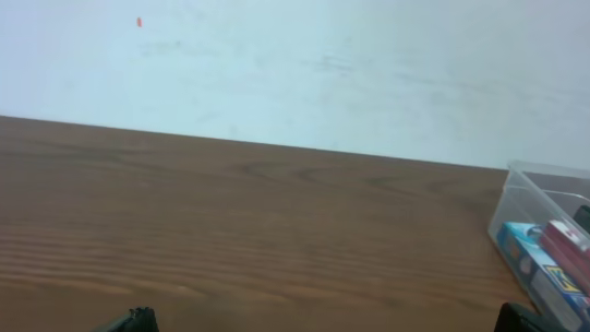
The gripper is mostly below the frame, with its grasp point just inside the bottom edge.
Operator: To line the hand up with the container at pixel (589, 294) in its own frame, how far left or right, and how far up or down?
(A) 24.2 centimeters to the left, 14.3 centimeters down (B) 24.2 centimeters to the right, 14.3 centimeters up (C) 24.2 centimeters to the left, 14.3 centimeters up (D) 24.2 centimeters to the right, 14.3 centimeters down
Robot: D
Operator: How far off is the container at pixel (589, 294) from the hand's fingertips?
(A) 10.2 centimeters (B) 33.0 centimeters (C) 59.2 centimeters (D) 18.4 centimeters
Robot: B
